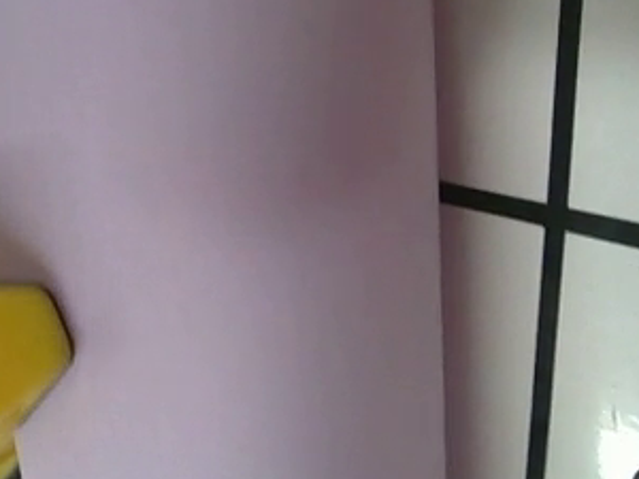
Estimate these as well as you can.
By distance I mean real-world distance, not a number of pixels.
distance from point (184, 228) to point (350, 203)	2.7 cm.
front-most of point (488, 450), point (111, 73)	Point (111, 73).
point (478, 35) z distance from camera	14.2 cm.
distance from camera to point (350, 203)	13.3 cm.
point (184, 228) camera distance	13.4 cm.
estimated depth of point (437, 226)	14.9 cm.
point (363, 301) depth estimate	13.7 cm.
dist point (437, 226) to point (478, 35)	3.4 cm.
